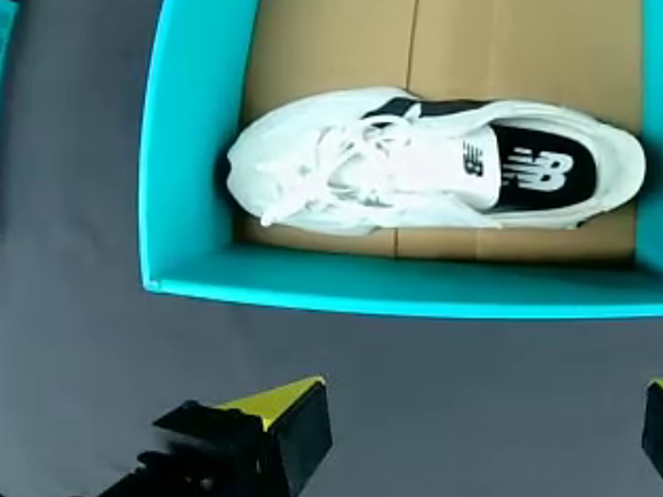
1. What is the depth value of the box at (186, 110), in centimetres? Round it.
I'd estimate 28 cm.
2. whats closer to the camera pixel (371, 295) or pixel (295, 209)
It's pixel (371, 295).
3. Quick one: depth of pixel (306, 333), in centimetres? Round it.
It's 39 cm away.
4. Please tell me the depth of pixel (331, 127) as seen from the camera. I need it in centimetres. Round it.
About 28 cm.
